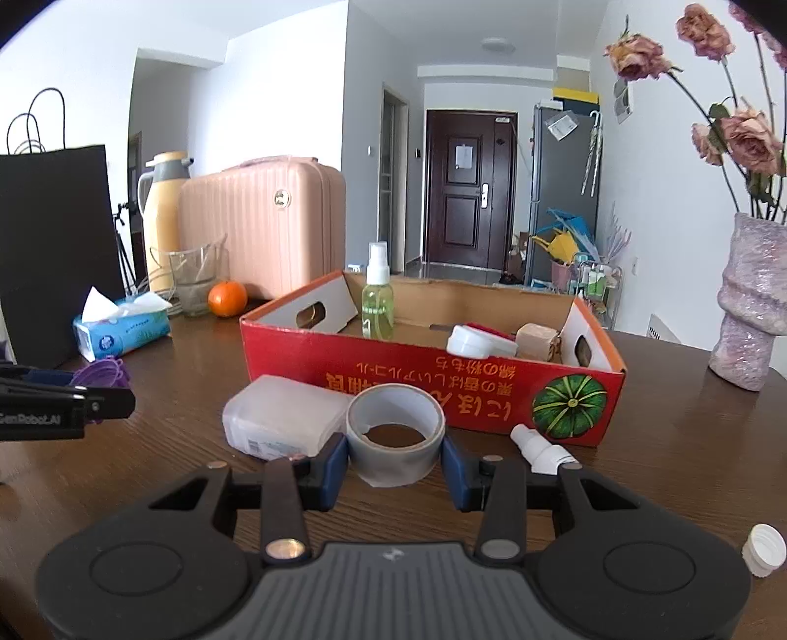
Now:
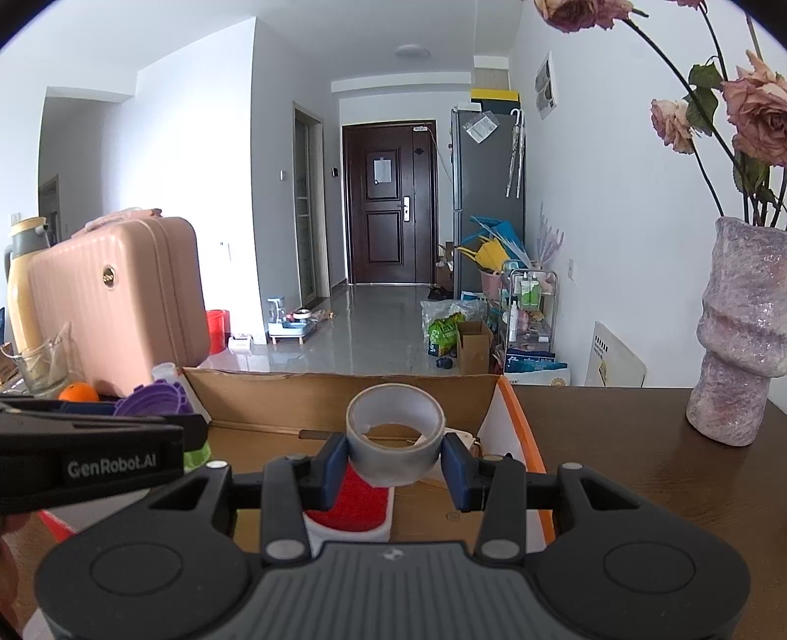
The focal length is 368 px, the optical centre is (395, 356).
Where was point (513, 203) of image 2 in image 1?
[587, 200]
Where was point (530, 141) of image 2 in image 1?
[607, 143]
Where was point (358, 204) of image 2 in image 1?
[438, 186]
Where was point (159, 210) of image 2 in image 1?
[315, 159]
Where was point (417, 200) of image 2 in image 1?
[495, 188]
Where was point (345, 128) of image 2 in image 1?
[429, 112]
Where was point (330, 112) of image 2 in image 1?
[416, 96]
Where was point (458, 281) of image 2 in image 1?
[529, 269]
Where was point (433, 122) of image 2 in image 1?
[515, 115]
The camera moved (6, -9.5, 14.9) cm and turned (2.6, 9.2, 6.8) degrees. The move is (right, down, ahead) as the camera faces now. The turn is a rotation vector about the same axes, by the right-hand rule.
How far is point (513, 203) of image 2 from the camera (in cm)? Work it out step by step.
In image 1: (587, 200)
Lens distortion: too large to triangulate
Depth ≈ 254.8 cm
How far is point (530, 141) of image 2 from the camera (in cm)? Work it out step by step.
In image 1: (607, 143)
Lens distortion: too large to triangulate
Depth ≈ 215.3 cm
